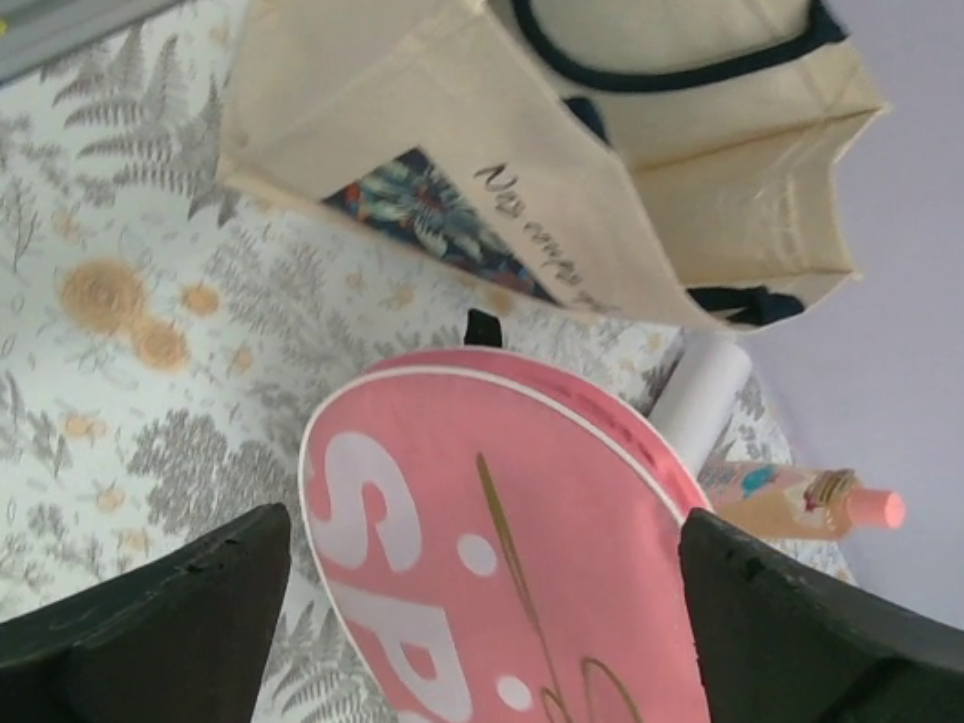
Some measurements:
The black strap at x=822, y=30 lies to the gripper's right.
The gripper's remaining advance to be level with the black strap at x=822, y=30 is 354 millimeters.
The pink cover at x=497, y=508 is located 136 millimeters from the end effector's fingertips.
